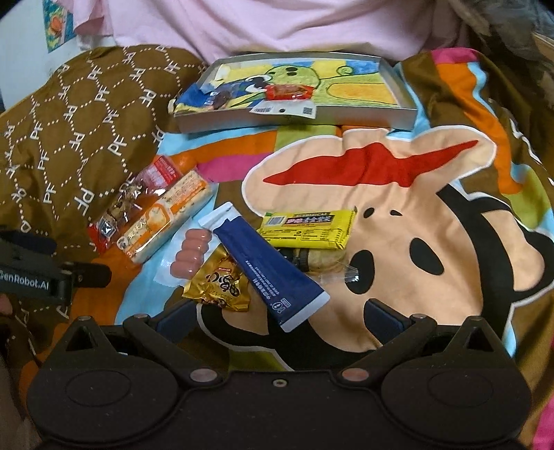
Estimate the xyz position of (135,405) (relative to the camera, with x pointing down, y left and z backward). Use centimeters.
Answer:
(3.6, 3.1, -4.0)

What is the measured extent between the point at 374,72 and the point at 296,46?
166mm

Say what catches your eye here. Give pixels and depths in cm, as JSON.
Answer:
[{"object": "gold wrapped snack", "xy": [217, 282], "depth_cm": 23.0}, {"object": "red packet", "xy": [289, 92], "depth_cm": 31.8}, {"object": "colourful blanket", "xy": [398, 215], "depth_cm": 25.4}, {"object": "long blue pouch", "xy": [266, 266], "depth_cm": 22.5}, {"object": "shallow grey tray", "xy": [346, 115], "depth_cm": 30.7}, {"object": "yellow bar", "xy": [307, 227], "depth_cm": 24.6}]

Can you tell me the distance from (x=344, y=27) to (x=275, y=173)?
0.391 metres

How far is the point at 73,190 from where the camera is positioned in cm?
26.7

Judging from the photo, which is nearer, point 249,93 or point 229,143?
point 229,143

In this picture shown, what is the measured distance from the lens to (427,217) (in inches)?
9.19

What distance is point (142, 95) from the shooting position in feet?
1.100

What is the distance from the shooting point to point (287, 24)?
1.286 ft

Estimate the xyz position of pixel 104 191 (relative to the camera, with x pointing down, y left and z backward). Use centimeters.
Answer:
(-6.4, 24.2, -29.1)

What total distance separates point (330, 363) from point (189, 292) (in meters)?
0.138

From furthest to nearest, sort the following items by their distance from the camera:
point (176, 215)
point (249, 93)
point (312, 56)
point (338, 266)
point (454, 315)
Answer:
point (312, 56)
point (249, 93)
point (176, 215)
point (338, 266)
point (454, 315)

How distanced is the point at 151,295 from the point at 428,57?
52.3 cm

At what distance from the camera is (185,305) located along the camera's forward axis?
0.364ft

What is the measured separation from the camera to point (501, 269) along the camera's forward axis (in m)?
0.146

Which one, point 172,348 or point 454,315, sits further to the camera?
point 454,315

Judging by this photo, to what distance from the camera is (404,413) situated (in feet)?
0.130

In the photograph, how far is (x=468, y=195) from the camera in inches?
7.73
